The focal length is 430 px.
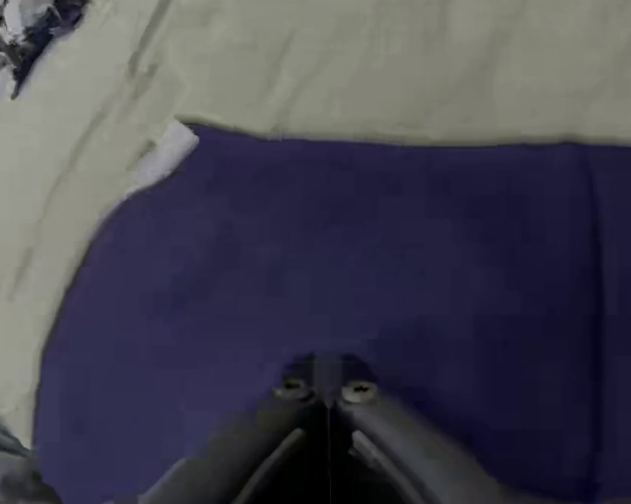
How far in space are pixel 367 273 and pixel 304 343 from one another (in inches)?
1.61

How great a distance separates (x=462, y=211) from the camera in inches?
6.66

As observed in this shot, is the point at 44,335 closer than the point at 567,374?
No

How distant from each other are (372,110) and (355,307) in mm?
117

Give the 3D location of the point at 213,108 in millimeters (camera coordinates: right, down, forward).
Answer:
(-81, -111, 315)

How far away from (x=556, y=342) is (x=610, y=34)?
16.2 cm

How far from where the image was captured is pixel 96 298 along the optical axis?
0.936ft

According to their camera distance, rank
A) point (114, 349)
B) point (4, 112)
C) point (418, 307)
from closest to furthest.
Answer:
point (418, 307)
point (114, 349)
point (4, 112)

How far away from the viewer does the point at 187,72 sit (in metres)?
0.365

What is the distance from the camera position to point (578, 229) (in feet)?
0.465

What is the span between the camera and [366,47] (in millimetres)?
254

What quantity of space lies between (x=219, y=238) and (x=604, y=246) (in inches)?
7.54

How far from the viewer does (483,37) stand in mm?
208

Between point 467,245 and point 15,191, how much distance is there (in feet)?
1.983

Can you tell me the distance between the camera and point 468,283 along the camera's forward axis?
156mm

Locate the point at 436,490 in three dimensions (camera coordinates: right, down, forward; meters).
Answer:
(0.020, 0.041, 0.064)

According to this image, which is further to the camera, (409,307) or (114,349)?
(114,349)

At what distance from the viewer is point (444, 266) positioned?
16.3 centimetres

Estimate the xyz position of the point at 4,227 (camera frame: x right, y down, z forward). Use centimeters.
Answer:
(-41.9, -1.4, 47.8)

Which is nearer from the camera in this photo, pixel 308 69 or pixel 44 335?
pixel 308 69

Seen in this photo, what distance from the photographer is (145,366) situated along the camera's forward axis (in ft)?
0.735

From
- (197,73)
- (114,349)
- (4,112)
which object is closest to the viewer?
(114,349)
